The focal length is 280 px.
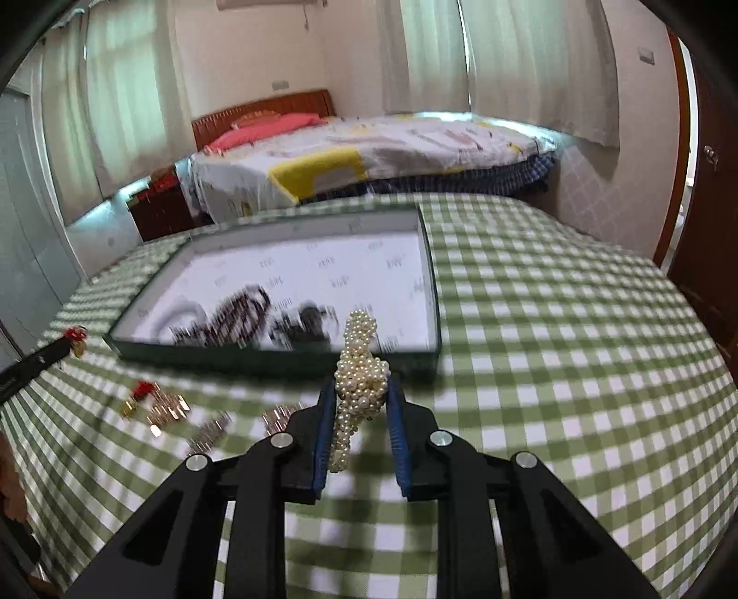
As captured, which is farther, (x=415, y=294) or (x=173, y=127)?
(x=173, y=127)

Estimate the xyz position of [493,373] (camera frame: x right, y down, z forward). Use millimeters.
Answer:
(94, 40, 179)

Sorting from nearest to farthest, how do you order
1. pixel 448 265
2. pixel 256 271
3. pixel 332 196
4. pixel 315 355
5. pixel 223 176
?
1. pixel 315 355
2. pixel 448 265
3. pixel 256 271
4. pixel 332 196
5. pixel 223 176

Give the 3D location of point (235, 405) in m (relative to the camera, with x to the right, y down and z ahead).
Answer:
(-0.090, 0.064, 0.185)

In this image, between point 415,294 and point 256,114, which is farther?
point 256,114

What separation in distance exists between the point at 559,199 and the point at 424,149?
1093mm

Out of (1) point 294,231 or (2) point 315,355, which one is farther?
(1) point 294,231

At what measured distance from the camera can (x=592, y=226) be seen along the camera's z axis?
43.23 inches

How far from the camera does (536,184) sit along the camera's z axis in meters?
1.214

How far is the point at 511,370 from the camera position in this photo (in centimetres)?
17.8

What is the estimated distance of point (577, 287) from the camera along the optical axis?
9.17 inches

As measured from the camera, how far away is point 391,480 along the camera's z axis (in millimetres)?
136

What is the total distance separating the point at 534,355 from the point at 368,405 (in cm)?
14.6

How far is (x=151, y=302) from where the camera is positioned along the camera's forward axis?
0.291 meters

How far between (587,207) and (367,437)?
5.494 ft

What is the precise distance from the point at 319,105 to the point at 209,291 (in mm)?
2879

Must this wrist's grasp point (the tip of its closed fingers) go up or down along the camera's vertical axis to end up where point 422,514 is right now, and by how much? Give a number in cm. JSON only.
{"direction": "down", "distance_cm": 6.7}

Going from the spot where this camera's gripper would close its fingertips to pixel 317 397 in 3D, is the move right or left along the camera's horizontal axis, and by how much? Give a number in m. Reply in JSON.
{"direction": "left", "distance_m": 0.029}

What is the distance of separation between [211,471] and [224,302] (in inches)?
9.70

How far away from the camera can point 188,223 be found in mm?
1868

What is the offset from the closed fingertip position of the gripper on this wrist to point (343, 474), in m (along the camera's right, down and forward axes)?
(-0.010, 0.053, 0.013)

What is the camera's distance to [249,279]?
30.2 centimetres

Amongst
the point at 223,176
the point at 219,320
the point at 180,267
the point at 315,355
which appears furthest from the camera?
the point at 223,176

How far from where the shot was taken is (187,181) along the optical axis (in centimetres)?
188.0

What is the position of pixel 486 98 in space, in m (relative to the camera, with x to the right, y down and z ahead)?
(0.734, -1.254, 1.134)

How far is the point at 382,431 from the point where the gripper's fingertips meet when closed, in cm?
4.7

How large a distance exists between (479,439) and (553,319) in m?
0.137
